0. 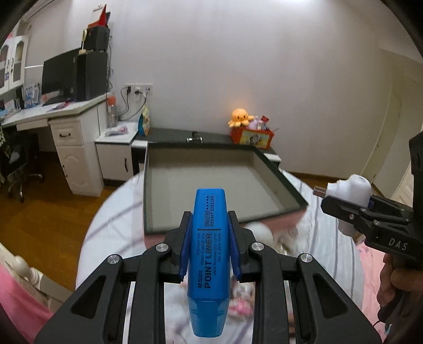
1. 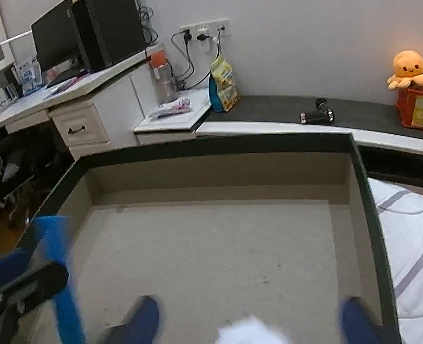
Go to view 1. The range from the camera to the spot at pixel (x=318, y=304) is 154 mm.
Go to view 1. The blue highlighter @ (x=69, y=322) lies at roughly 145 mm from the camera.
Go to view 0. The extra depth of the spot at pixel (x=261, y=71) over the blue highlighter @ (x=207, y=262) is 1060 mm.
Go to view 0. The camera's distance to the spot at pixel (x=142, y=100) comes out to 1184 mm.
